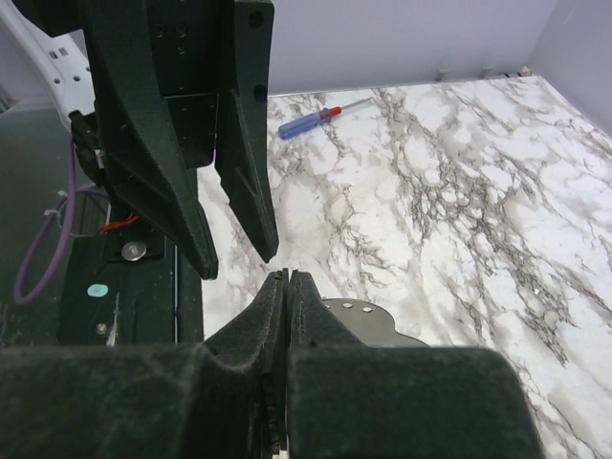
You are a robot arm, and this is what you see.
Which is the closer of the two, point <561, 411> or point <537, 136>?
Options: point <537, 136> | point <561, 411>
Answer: point <561, 411>
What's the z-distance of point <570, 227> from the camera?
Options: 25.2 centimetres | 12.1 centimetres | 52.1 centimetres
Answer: 52.1 centimetres
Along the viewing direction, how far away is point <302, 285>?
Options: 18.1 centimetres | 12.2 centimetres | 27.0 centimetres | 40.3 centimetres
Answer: 12.2 centimetres
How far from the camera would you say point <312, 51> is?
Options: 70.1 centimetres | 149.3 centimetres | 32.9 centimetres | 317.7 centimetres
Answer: 70.1 centimetres
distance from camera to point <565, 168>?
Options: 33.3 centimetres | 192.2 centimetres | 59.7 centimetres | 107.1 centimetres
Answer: 59.7 centimetres
